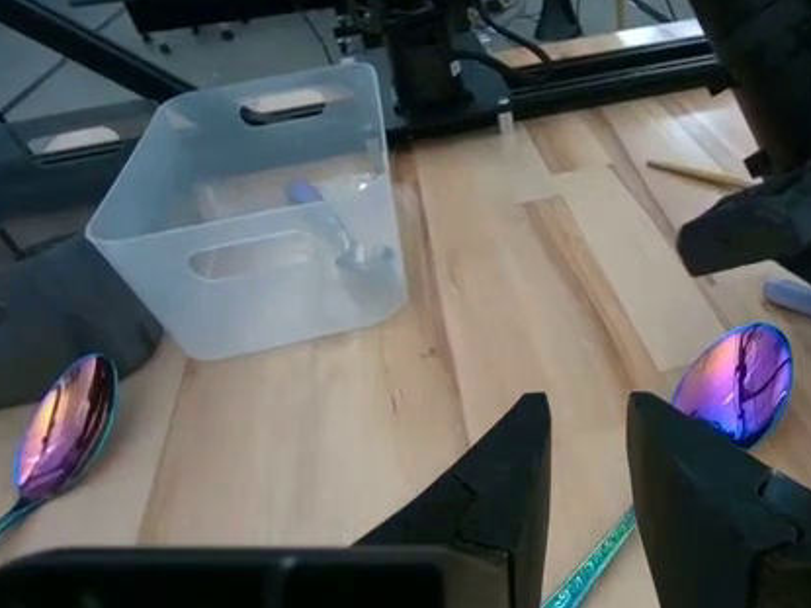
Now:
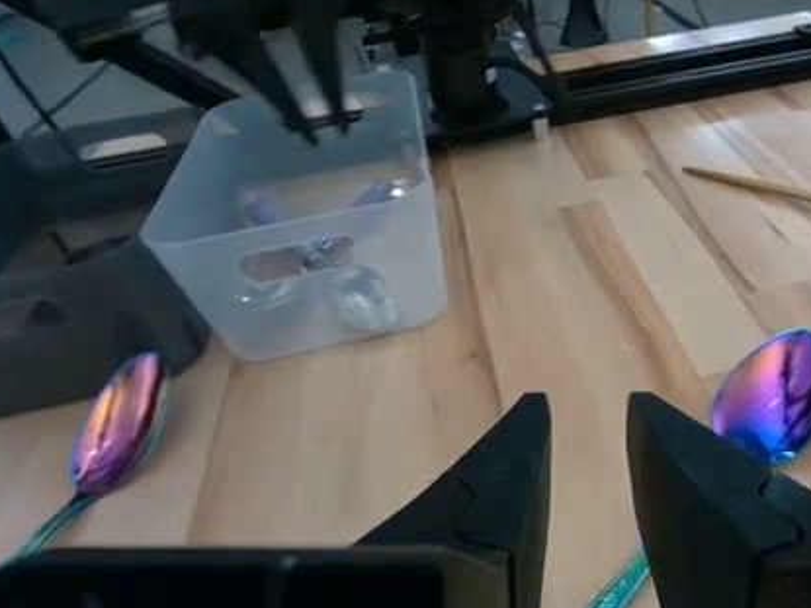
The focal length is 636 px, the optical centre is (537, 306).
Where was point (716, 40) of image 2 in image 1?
[684, 33]
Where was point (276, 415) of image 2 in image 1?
[231, 415]
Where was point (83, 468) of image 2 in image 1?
[25, 474]
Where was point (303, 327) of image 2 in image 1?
[259, 325]
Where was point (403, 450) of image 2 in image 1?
[360, 449]
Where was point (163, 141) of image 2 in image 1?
[115, 135]
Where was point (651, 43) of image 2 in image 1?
[620, 37]
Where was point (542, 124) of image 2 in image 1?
[507, 117]
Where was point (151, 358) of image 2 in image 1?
[96, 361]
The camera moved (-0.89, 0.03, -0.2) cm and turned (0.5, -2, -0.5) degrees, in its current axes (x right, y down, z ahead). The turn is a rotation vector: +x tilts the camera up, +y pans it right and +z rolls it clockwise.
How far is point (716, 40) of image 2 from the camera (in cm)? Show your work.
Match in image 1: (684, 33)
Lens distortion: small
Corrected for the turn = (684, 33) rotated by (-0.5, 2, 0.5) degrees = (709, 39)
Parallax in x = 709 - 716 = -7 px, too small to triangulate
Estimated depth ≈ 63.6 cm
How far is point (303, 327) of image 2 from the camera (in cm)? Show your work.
Match in image 1: (259, 325)
Lens distortion: small
Corrected for the turn = (259, 325) rotated by (-0.5, 2, 0.5) degrees = (285, 328)
Parallax in x = 285 - 303 = -18 px
Pixels from centre = 285 - 537 = -252 px
Depth = (focal length × move right - pixels from centre × move ahead) / parallax = (636 × (-0.89) - (-252) × (-0.2)) / (-18) = (-566.04 - 50.4) / (-18) = -616.44 / (-18) = 34.2 cm
